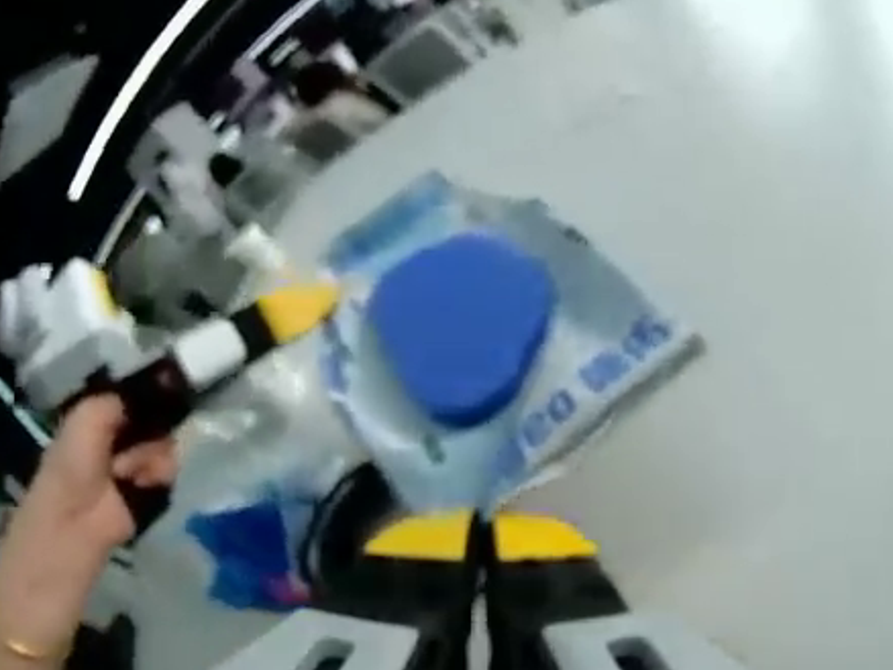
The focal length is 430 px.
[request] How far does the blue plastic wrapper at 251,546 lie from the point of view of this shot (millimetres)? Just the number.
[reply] 240
